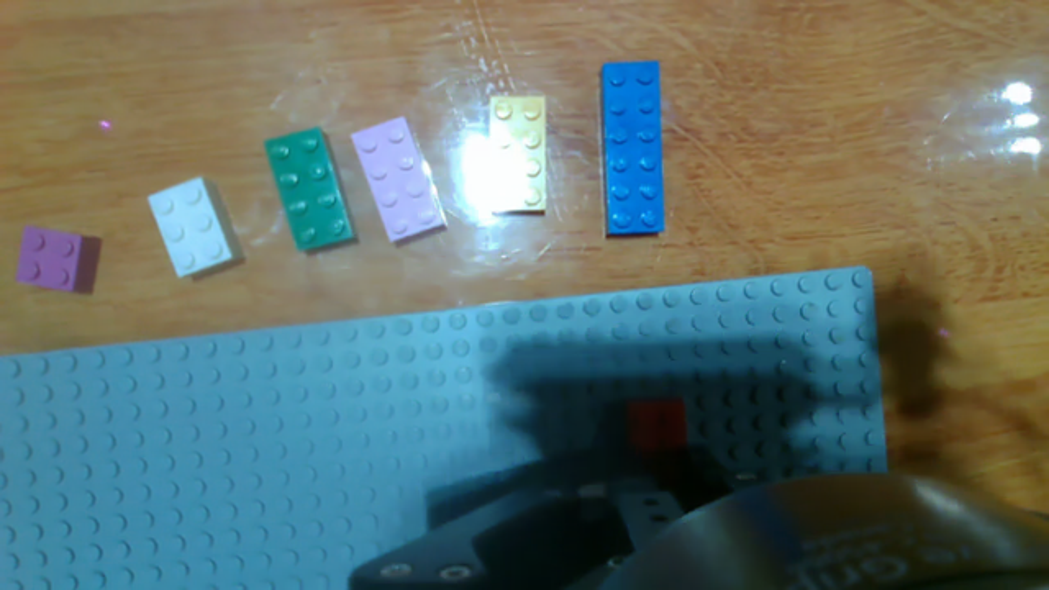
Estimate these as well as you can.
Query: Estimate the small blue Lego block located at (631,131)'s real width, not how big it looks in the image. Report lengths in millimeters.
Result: 16 millimeters
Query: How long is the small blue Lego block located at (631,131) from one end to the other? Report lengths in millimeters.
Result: 49 millimeters
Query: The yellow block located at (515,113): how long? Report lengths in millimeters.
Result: 32 millimeters
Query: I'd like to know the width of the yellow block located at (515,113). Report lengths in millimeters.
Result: 14 millimeters
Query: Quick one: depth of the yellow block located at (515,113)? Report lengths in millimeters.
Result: 212 millimeters
